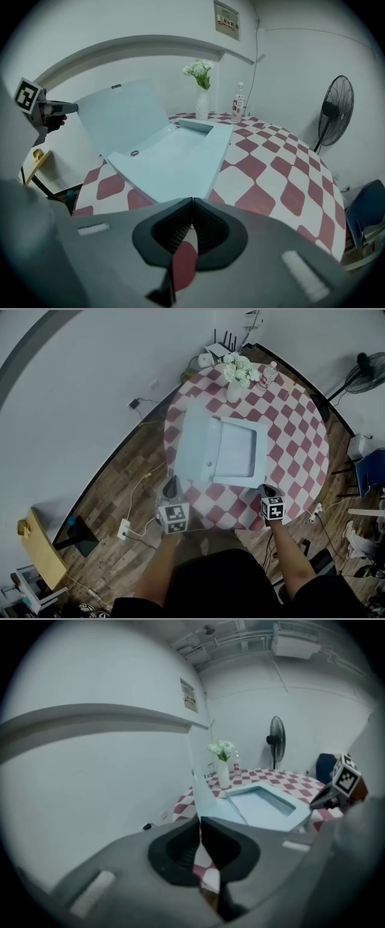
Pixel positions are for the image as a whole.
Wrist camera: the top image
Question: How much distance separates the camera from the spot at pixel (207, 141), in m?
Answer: about 0.222 m

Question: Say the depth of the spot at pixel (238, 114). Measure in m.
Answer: about 0.475 m

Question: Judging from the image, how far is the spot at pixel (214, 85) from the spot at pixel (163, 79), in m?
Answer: about 0.661 m

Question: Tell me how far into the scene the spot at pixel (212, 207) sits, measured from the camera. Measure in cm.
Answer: about 8.0 cm

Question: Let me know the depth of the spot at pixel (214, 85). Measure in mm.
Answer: about 1070 mm

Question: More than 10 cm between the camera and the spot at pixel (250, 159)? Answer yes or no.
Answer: yes

